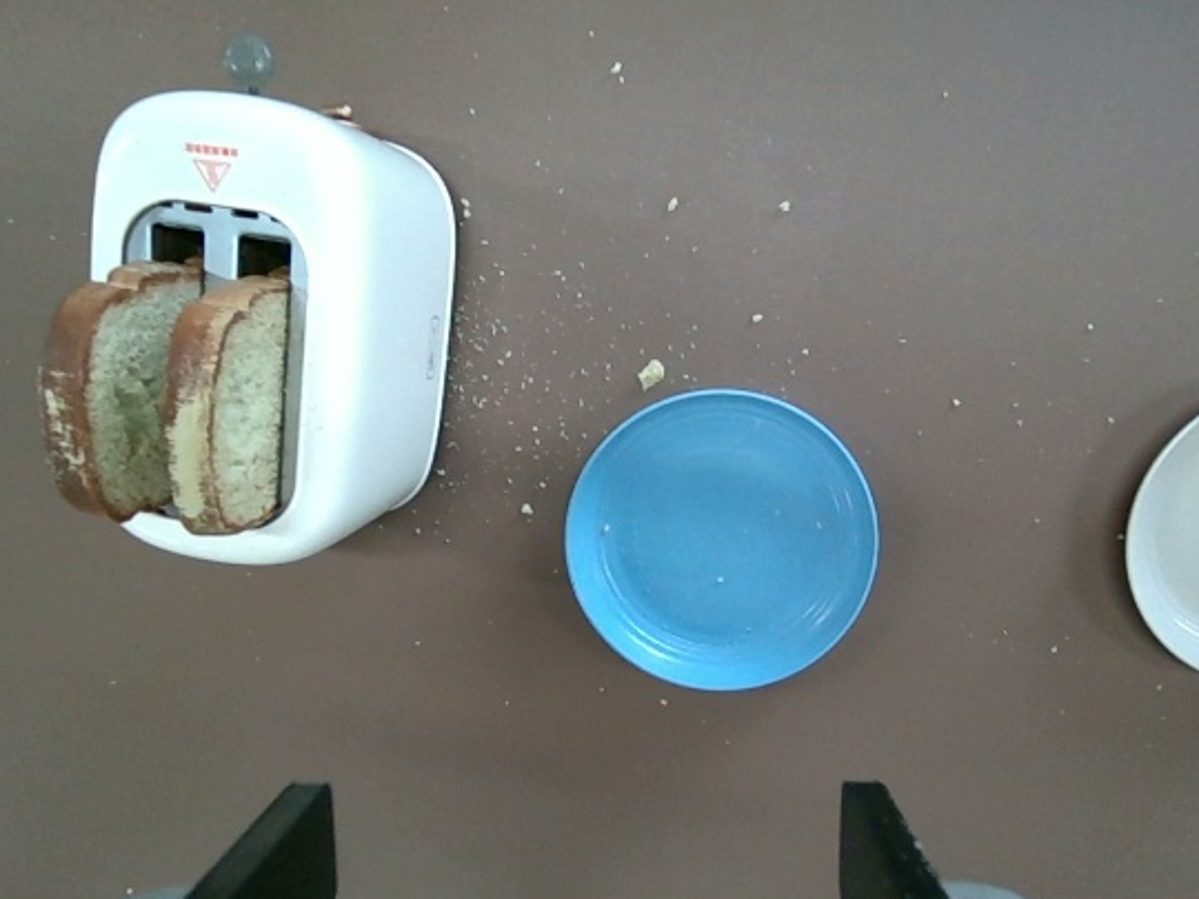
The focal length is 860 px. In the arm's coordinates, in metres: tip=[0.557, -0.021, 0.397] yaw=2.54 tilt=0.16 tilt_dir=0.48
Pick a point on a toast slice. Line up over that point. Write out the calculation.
Toast slice: at (107, 345)
Going straight down, the gripper lands at: (673, 433)
Offset right in the image ≈ -0.218 m
Offset up in the image ≈ 0.076 m
Image right, in the arm's axes = (cos(yaw), sin(yaw)) = (cos(2.54), sin(2.54)) = (-0.824, 0.566)
Image up, in the arm's axes = (-sin(yaw), cos(yaw)) = (-0.566, -0.824)
Move = offset right · image right + offset up · image up = -0.218 · (-0.824, 0.566) + 0.076 · (-0.566, -0.824) = (0.137, -0.186) m
Goal = tip + move = (0.557, -0.021) + (0.137, -0.186) = (0.694, -0.207) m
Distance to move = √(0.137² + (-0.186)²) = 0.231 m
Lined up to begin with (within 0.02 m)? 0.231 ≥ 0.02, so no
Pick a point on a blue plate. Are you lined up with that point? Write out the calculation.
Blue plate: at (722, 522)
Going straight down, the gripper lands at: (673, 433)
Offset right in the image ≈ 0.031 m
Offset up in the image ≈ -0.060 m
Image right, in the arm's axes = (cos(yaw), sin(yaw)) = (cos(2.54), sin(2.54)) = (-0.824, 0.566)
Image up, in the arm's axes = (-sin(yaw), cos(yaw)) = (-0.566, -0.824)
Move = offset right · image right + offset up · image up = 0.031 · (-0.824, 0.566) + (-0.060) · (-0.566, -0.824) = (0.008, 0.067) m
Goal = tip + move = (0.557, -0.021) + (0.008, 0.067) = (0.565, 0.046) m
Distance to move = √(0.008² + 0.067²) = 0.067 m
Lined up (within 0.02 m)? 0.067 ≥ 0.02, so no
